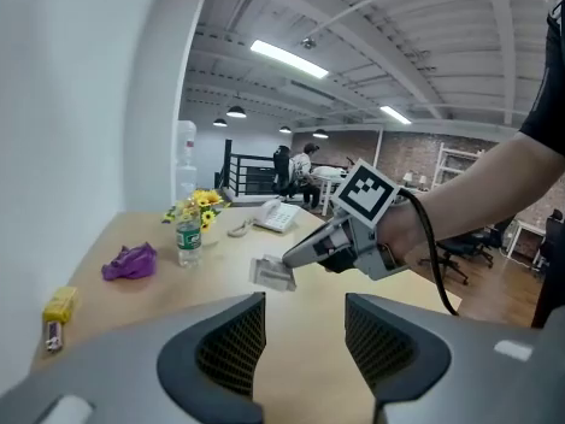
Need to know how long the packet is before moving on. I need it in cm. Number only.

6.7

What's the minimum gripper opening that fits around the packet, in cm? Number only.

4.7

Tell me the distance from the camera to the packet. I need it in cm. Number only.

26.1

